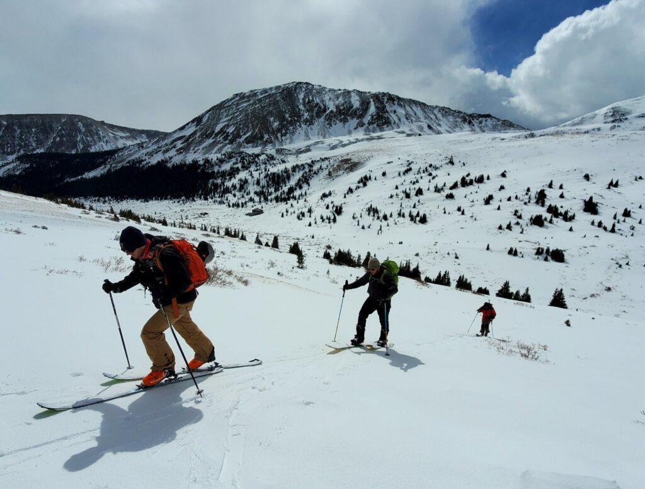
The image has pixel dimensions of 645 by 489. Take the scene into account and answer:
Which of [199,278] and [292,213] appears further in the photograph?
[292,213]

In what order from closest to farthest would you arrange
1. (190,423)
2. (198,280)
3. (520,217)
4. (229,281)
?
(190,423) < (198,280) < (229,281) < (520,217)

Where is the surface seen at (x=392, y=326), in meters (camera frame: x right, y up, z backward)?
(1.99, -2.33, -8.79)

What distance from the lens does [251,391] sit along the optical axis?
3803 millimetres

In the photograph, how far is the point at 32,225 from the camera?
1444 centimetres

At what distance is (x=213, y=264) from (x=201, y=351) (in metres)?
10.0

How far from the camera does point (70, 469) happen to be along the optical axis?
2.39 metres

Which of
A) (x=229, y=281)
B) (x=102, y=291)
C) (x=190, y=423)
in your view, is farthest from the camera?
(x=229, y=281)

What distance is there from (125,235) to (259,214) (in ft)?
219

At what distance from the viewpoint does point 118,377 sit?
3.94m

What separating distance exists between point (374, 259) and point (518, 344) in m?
5.02

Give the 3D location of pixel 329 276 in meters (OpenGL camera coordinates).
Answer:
(0.42, -1.83, -17.88)

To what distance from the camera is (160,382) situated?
394 centimetres

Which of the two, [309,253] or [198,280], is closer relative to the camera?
[198,280]

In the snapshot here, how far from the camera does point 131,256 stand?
3525 mm

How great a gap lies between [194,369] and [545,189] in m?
50.9

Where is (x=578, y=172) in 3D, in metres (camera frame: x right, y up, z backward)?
(39.23, 10.95, -47.50)

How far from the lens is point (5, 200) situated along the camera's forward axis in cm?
1981

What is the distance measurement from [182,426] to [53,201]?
35.6m

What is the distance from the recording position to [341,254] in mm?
26500

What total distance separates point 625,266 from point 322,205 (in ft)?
154

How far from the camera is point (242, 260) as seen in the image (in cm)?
1733

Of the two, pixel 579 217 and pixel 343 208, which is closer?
pixel 579 217
